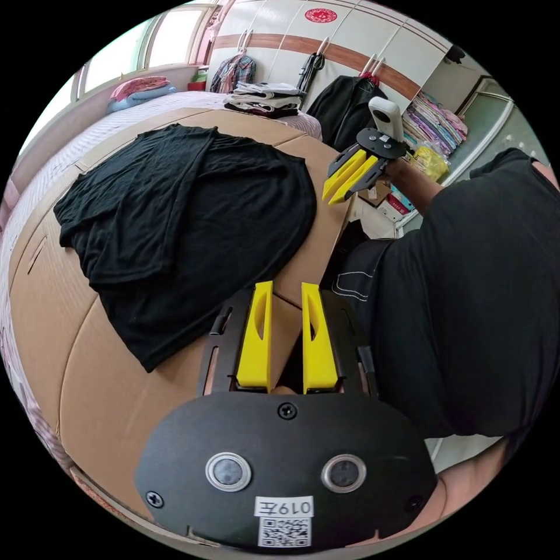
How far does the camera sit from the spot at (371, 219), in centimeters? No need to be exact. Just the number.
172

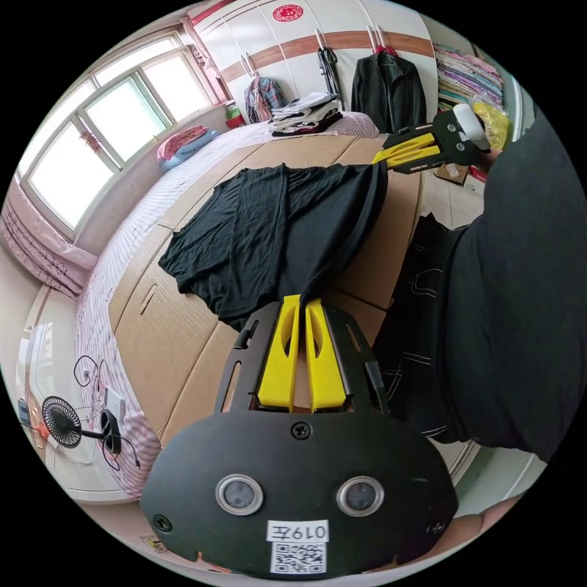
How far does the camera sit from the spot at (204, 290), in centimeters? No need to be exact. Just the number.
37

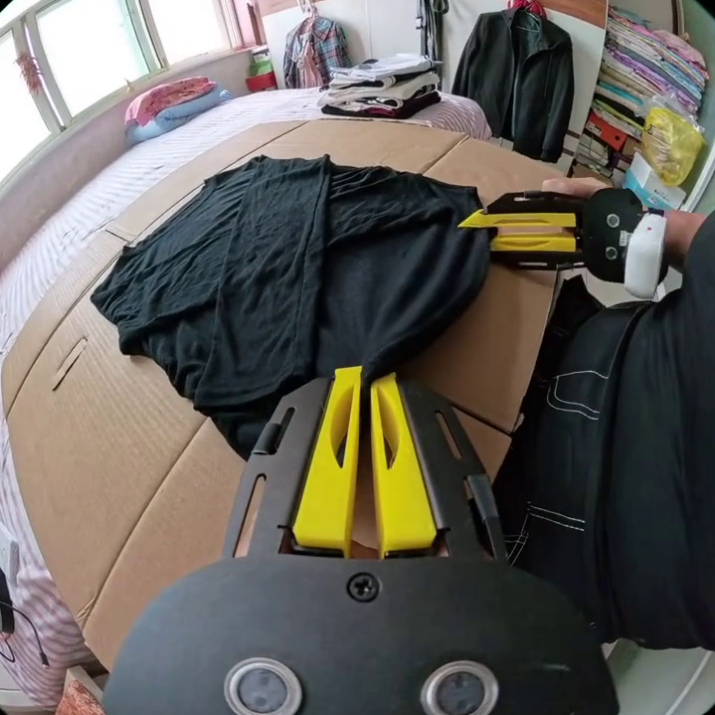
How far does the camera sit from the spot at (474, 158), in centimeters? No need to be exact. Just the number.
52

